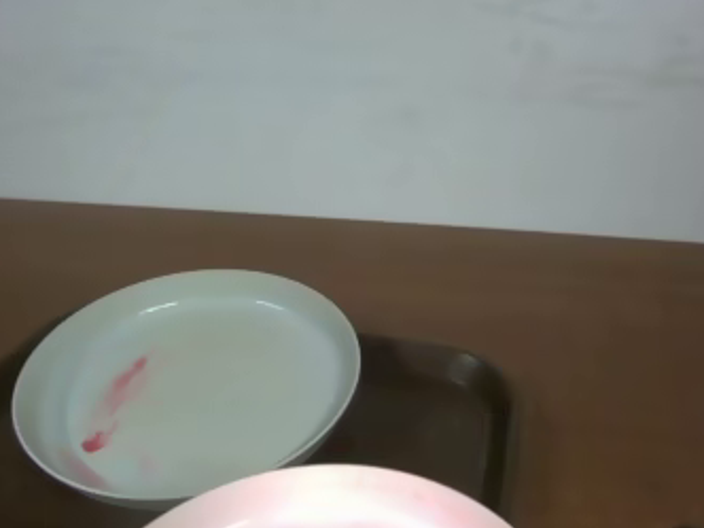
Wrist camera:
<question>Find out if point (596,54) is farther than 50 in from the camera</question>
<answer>No.</answer>
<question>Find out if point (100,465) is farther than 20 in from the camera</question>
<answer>No.</answer>
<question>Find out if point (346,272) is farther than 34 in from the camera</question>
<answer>No.</answer>
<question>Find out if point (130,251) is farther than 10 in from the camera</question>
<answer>Yes.</answer>
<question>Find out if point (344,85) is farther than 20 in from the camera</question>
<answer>Yes.</answer>
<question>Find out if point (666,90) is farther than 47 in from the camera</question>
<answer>No.</answer>
